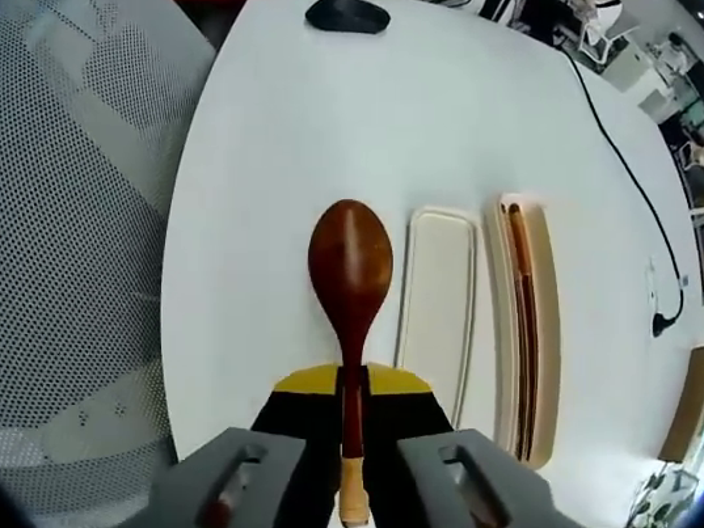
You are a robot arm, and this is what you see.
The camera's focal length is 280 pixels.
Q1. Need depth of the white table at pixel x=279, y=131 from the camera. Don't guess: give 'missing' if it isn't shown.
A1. 20.2 cm

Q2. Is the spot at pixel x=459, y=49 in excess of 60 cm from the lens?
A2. no

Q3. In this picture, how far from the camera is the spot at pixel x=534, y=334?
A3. 18.2 cm

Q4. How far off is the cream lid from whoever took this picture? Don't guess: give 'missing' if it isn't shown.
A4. 18.7 cm

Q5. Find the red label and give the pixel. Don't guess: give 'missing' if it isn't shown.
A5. missing

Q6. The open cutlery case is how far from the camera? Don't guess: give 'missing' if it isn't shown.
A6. 18.3 cm

